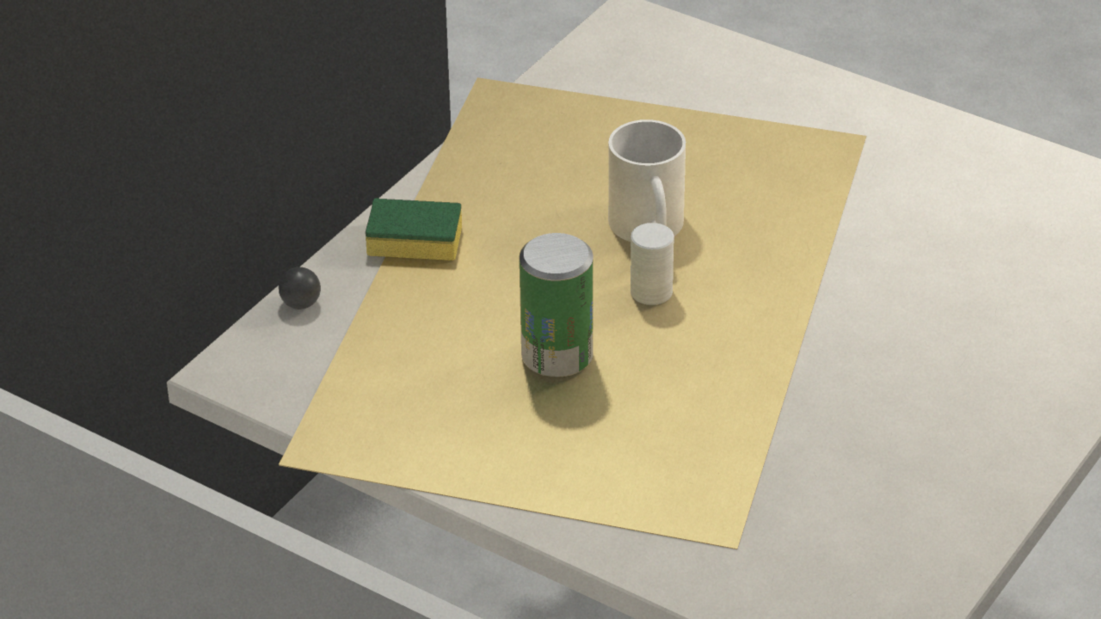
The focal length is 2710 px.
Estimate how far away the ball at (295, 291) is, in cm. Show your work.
True size ≈ 3.9 cm
Opposite edges: (284, 302), (314, 273)
Apparent size = sqrt((314 - 284)^2 + (302 - 273)^2) = 42 px
Distance = focal length * true size / apparent size = 2710 * 3.9 / 42 = 251.6 cm
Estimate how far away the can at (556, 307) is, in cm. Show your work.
True size ≈ 13.3 cm
Opposite edges: (556, 233), (556, 376)
Apparent size = 376 - 233 = 143 px
Distance = focal length * true size / apparent size = 2710 * 13.3 / 143 = 252.0 cm
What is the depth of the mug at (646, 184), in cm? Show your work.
True size ≈ 10.2 cm
Opposite edges: (646, 119), (646, 223)
Apparent size = 223 - 119 = 104 px
Distance = focal length * true size / apparent size = 2710 * 10.2 / 104 = 265.8 cm
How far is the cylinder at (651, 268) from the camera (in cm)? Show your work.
True size ≈ 7.8 cm
Opposite edges: (651, 223), (651, 304)
Apparent size = 304 - 223 = 81 px
Distance = focal length * true size / apparent size = 2710 * 7.8 / 81 = 261.0 cm
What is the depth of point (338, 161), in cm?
306.7
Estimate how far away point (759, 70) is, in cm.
284.6
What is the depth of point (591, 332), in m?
2.461
